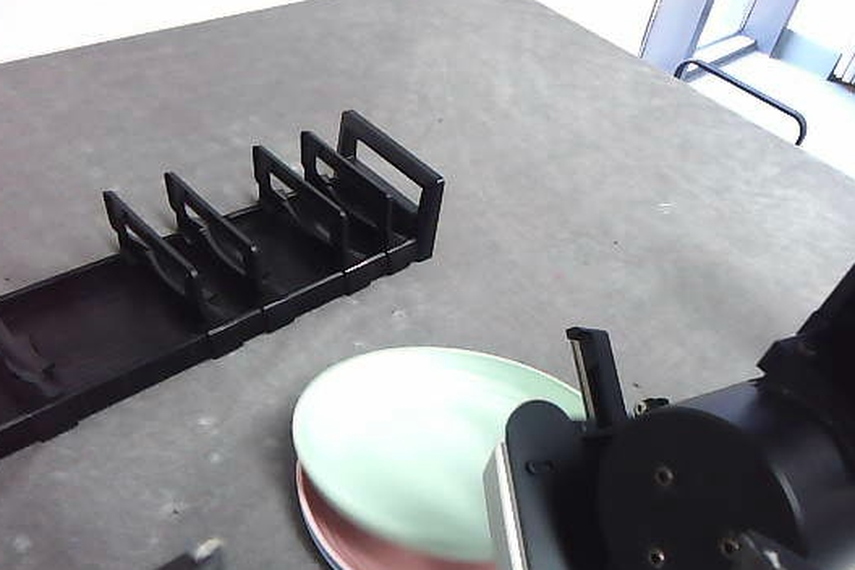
fingertip-to-green plate at (413, 439) distance = 36 centimeters
